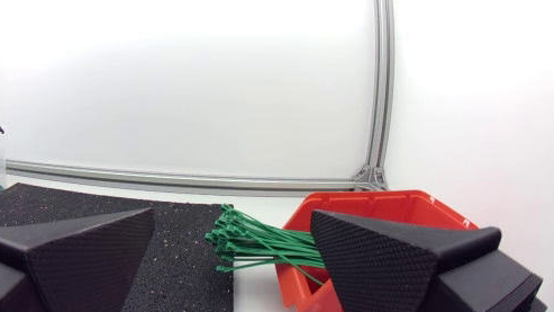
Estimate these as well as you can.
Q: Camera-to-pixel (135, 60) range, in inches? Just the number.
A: 20.8
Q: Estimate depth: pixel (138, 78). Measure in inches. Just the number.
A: 21.3
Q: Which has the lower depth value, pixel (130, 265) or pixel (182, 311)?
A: pixel (130, 265)
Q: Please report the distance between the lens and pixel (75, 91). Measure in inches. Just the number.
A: 20.2
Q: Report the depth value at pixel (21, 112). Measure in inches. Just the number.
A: 19.0
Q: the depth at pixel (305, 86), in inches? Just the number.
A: 24.3
